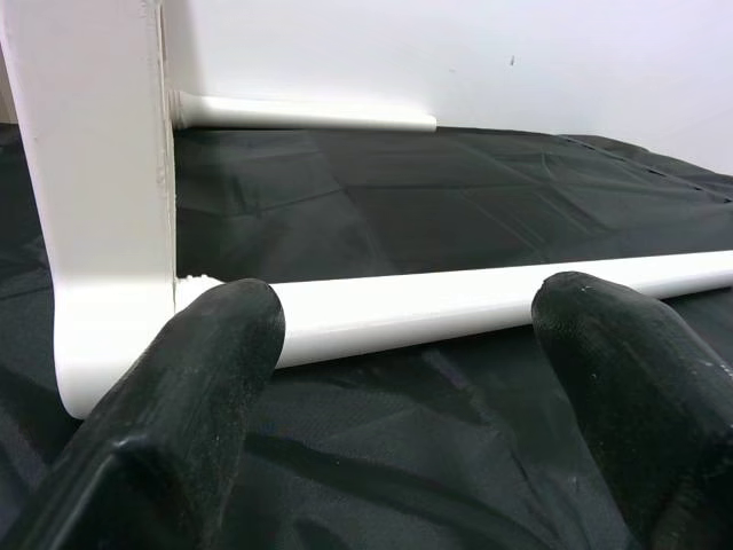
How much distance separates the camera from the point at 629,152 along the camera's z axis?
757mm

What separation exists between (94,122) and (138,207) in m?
0.030

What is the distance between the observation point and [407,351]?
218mm

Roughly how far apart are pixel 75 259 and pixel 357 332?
11.4cm

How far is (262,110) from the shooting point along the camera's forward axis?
0.642m

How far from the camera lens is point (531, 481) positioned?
6.40 inches

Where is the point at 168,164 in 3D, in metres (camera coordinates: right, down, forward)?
(-0.070, -0.037, 0.160)

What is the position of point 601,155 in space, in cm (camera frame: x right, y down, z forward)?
(35.4, -18.0, 71.8)

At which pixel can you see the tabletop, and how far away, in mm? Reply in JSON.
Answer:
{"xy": [103, 206], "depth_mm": 153}

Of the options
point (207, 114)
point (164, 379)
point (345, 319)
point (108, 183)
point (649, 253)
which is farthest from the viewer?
point (207, 114)

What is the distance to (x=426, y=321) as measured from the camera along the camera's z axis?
226mm

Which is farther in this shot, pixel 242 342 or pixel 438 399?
pixel 438 399

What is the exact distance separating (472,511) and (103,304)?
14.4 cm

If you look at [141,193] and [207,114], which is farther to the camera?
[207,114]

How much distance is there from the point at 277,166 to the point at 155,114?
0.333 meters

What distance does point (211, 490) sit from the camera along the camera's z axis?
64 mm

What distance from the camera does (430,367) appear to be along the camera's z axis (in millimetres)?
209

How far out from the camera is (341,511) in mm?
144
